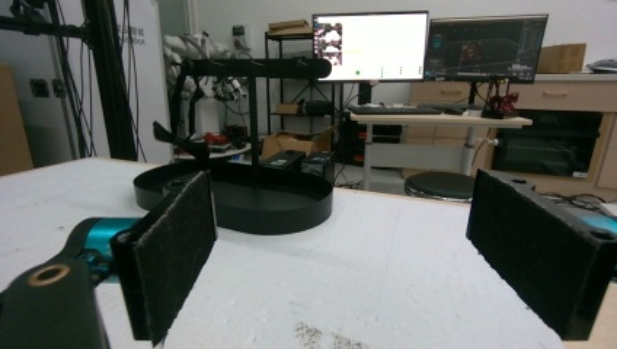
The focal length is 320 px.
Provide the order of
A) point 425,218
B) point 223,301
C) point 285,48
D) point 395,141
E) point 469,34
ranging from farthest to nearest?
1. point 285,48
2. point 395,141
3. point 469,34
4. point 425,218
5. point 223,301

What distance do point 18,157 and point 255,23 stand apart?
7.988 feet

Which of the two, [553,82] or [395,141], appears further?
[395,141]

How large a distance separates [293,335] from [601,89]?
8.577 feet

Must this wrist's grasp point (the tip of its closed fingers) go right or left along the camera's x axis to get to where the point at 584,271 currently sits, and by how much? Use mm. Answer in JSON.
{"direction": "right", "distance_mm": 46}

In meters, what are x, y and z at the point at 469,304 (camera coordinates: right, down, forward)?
(0.131, 0.105, 0.254)

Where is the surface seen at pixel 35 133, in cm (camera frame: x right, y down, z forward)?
(-181.3, -28.3, 209.0)

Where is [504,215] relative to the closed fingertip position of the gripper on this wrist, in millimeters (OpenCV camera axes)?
(44, 3, -27)

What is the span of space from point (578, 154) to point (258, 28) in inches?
119.88

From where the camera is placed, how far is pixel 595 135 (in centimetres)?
206.9

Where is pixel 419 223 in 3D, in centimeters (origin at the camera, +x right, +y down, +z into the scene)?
(14.1, 6.0, 39.6)

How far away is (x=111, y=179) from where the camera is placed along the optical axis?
1.801ft

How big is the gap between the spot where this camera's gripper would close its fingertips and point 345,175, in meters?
2.57

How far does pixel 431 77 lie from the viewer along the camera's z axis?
1740 mm

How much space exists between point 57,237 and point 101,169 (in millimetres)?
299

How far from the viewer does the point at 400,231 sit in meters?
0.37

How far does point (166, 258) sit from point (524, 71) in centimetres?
190.6

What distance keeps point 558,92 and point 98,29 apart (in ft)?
8.36

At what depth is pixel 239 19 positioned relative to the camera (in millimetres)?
3414

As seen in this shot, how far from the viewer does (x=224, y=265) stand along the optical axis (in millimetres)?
303

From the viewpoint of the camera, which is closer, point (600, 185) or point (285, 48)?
point (600, 185)

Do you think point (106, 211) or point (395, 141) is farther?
point (395, 141)

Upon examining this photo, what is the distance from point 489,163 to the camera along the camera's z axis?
2368 millimetres

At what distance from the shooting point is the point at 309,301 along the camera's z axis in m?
0.26

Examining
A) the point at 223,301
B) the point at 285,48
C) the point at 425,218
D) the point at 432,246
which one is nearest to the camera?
the point at 223,301

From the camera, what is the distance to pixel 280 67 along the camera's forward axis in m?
0.42

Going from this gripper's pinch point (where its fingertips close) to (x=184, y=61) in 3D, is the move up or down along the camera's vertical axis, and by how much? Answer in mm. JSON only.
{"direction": "up", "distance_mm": 178}
